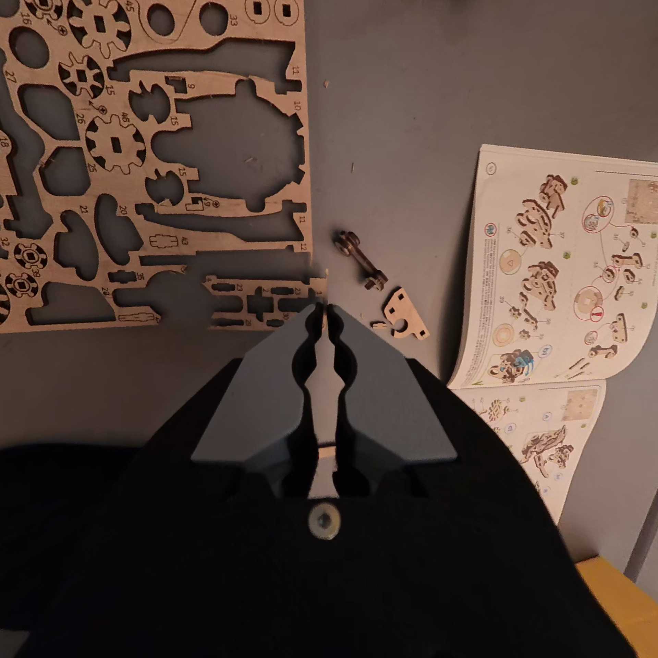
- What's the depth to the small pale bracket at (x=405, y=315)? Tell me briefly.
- About 0.172 m from the camera.
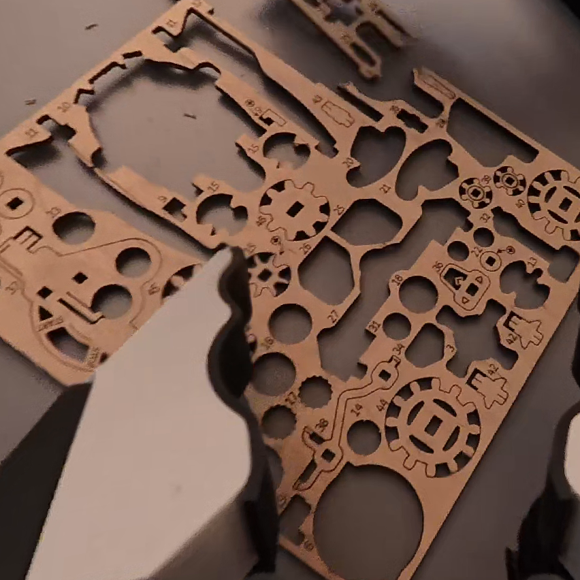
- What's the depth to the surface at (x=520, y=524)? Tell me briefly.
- About 0.153 m from the camera.
